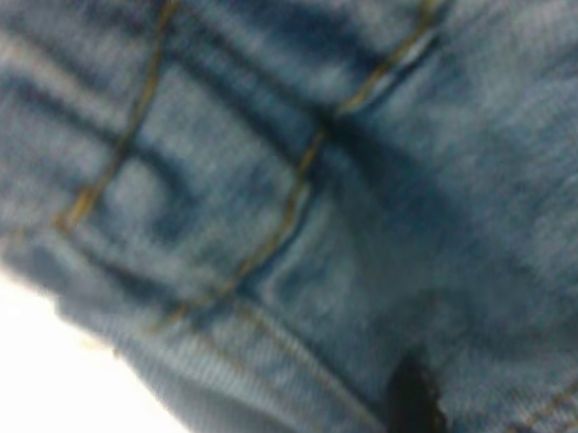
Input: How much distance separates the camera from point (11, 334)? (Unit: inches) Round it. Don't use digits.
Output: Seven inches
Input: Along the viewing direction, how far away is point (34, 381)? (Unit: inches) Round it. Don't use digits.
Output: Seven inches
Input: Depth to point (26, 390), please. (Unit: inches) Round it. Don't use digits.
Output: Seven inches
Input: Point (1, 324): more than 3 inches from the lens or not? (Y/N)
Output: Y
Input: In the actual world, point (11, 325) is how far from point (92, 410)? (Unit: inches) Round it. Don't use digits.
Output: One inch
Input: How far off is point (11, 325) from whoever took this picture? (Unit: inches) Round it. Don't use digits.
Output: Seven inches
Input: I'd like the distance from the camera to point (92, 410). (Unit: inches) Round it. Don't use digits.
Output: Seven inches
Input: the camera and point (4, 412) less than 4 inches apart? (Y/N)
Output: N
